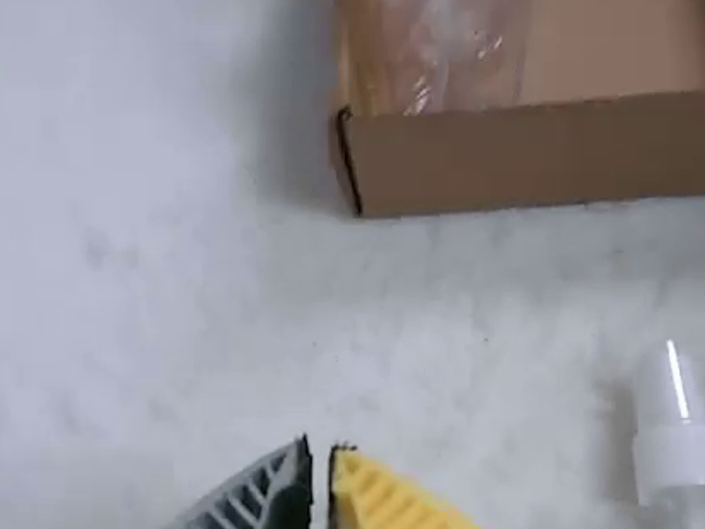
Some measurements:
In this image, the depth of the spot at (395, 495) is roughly 11.3 cm.
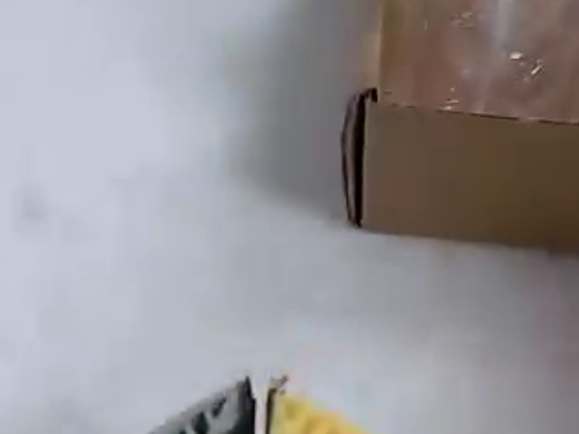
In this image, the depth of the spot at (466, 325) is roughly 20.4 cm.
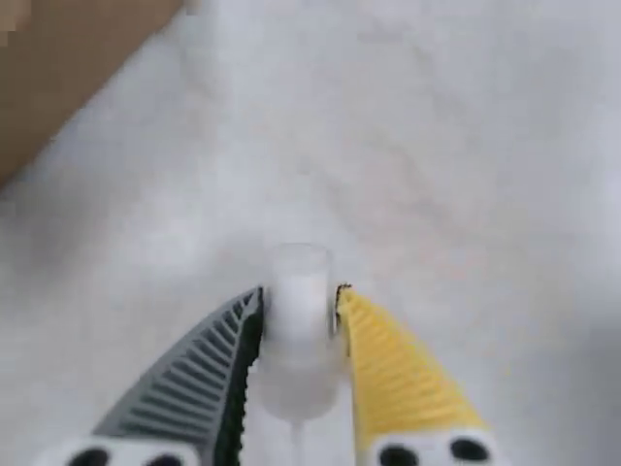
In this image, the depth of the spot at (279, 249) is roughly 13.5 cm.
